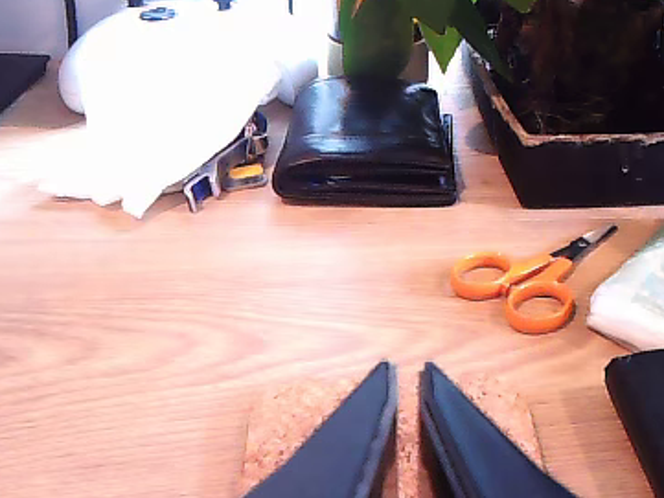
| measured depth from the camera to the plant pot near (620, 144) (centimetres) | 39.4 |
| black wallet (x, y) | (365, 140) |
